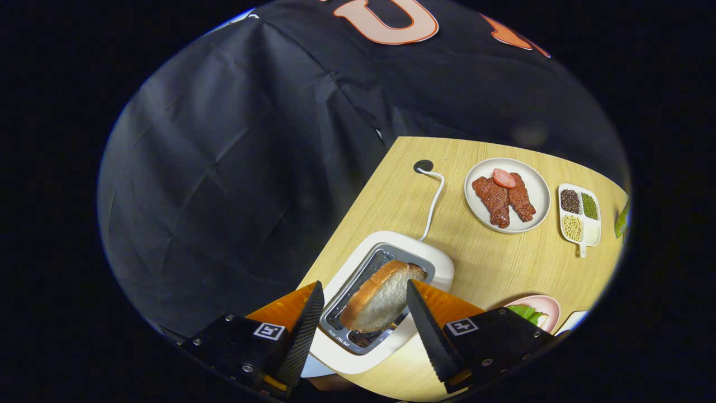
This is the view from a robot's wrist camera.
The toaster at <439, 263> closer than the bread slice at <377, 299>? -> no
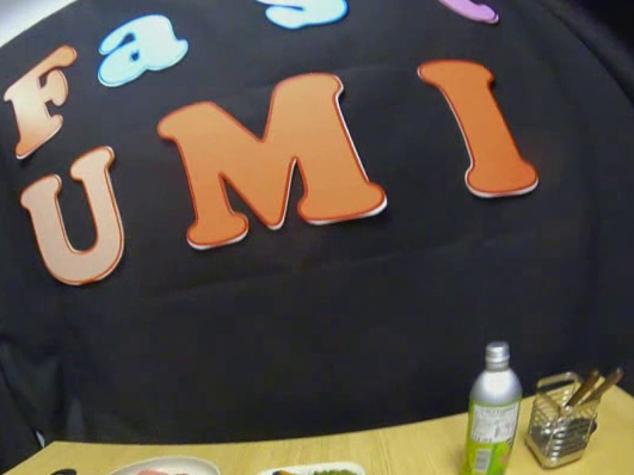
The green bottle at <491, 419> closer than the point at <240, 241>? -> yes
